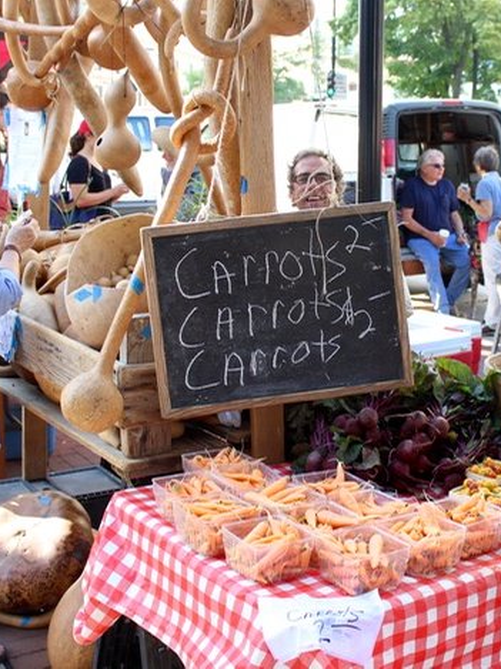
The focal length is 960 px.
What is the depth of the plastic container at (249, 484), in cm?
235.7
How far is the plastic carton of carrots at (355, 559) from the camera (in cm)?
192.1
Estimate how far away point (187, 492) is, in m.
2.27
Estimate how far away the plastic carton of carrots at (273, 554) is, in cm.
197.3
